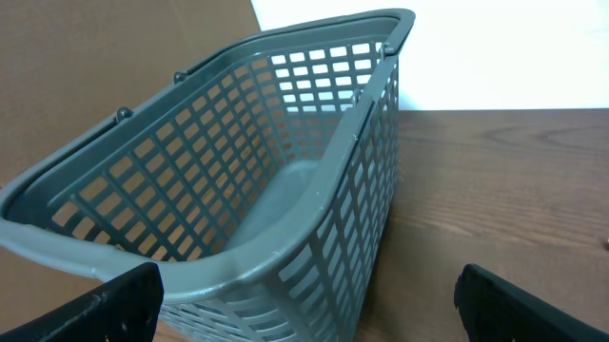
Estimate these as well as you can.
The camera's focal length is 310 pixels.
**Could you estimate how far the spot at pixel x=345, y=94 is from the camera, in centimetres? Reply in plain English.**
Depth: 48.7 cm.

**Could you estimate how far the spot at pixel x=391, y=28 is from the camera, in centimetres? Reply in plain English.**
Looks like 38.5 cm.

**Which of the two, the spot at pixel x=375, y=200 or the spot at pixel x=133, y=307, is further from the camera? Reply in plain English.**
The spot at pixel x=375, y=200 is deeper.

**If I'm looking through this camera, how far away is the spot at pixel x=559, y=79, in centimetres? Reply in plain English.**
Roughly 54.7 cm.

